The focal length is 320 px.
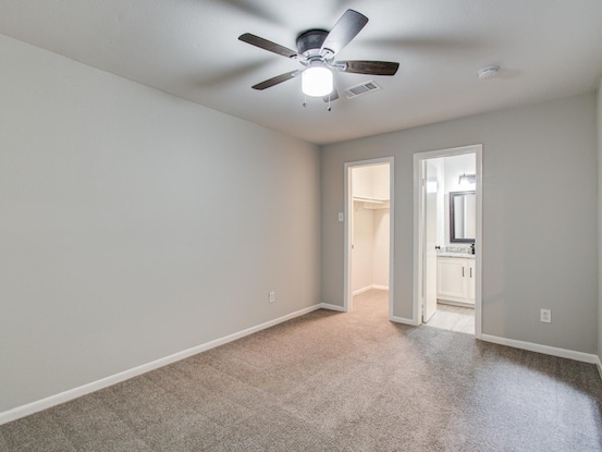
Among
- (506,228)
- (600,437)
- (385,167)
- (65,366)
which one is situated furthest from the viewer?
(385,167)

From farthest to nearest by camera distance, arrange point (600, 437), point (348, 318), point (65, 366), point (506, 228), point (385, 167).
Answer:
point (385, 167)
point (348, 318)
point (506, 228)
point (65, 366)
point (600, 437)

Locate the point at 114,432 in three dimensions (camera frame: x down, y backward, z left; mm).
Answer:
(1277, -2045, 1145)

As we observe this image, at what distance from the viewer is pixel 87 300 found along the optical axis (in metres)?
2.54

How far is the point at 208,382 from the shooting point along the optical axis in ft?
8.68

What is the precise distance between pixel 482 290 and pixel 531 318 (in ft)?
1.64

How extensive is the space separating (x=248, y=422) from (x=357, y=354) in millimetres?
1377

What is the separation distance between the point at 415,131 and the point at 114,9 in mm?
3252

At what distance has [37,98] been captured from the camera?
2308 millimetres

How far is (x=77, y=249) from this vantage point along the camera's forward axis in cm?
249

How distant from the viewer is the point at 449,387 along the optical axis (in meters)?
2.49

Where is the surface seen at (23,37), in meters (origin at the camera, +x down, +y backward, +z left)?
(-1.23, -2.18, 1.81)

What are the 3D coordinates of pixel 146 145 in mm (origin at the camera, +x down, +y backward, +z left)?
(-711, -2903, 1354)

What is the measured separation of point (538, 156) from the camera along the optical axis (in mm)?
3122

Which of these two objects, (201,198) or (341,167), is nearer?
(201,198)

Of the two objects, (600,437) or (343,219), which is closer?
(600,437)

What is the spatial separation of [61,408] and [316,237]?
3347 mm

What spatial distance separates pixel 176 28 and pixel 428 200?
334 cm

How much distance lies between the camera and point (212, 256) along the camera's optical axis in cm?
342

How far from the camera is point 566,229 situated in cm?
298

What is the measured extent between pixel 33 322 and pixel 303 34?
264cm

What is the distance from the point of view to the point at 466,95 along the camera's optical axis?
2.96m

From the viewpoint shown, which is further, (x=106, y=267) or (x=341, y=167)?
(x=341, y=167)
